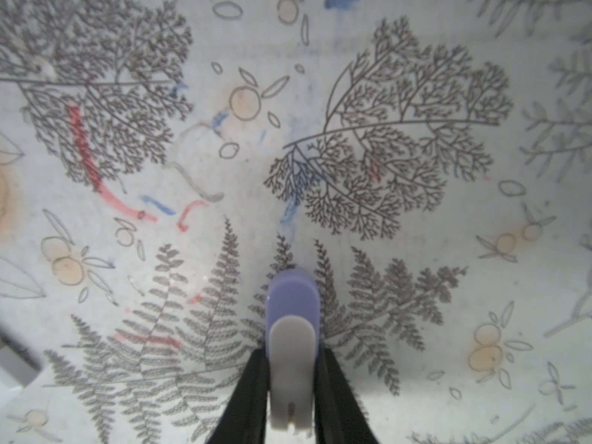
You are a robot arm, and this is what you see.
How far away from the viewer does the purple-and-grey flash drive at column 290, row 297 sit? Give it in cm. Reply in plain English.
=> 8.4cm from the camera.
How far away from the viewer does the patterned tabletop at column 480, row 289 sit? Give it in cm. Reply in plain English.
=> 9.0cm from the camera.
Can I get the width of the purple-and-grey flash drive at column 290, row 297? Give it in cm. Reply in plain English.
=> 1.7cm
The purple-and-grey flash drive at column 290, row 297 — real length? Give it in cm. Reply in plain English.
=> That's around 5.0cm.
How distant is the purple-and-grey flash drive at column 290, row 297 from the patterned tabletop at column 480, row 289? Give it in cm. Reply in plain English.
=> Estimated: 6.8cm.
